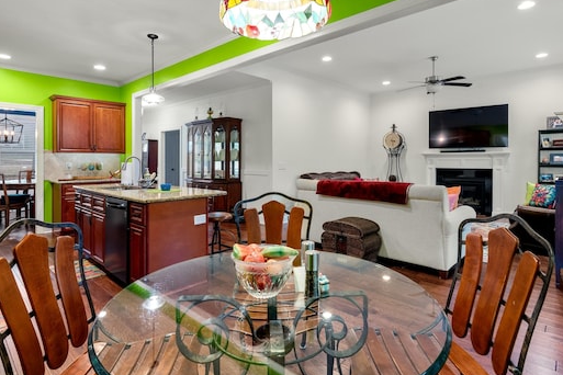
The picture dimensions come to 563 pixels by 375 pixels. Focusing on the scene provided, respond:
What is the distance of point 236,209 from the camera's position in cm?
284

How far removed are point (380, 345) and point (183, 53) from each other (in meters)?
4.74

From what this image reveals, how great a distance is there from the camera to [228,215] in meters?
4.11

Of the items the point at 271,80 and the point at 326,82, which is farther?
the point at 326,82

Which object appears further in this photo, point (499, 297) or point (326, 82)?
point (326, 82)

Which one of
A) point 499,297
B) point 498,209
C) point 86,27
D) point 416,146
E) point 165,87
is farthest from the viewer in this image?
point 416,146

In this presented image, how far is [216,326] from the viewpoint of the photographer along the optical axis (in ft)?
4.64

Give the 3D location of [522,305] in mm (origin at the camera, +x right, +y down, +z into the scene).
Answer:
(747, 365, 1080)

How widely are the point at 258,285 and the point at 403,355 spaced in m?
0.59

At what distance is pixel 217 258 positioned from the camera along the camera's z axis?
7.56 feet

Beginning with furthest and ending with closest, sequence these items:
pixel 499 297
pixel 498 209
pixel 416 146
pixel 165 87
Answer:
1. pixel 416 146
2. pixel 498 209
3. pixel 165 87
4. pixel 499 297

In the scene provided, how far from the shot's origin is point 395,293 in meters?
1.66

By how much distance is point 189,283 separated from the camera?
6.35 ft

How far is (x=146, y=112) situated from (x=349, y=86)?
210 inches

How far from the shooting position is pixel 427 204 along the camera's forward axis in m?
3.63

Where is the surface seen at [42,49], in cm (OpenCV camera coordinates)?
(-326, -188, 484)

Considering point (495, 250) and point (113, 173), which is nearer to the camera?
point (495, 250)

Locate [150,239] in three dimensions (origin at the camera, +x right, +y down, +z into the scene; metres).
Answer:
(-1.14, 0.46, 3.11)

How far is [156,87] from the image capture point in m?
5.70

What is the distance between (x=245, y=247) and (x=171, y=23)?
3473mm

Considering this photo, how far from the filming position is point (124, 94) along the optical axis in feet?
21.9

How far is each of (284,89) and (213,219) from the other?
323cm

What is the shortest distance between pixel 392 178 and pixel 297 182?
3477 mm
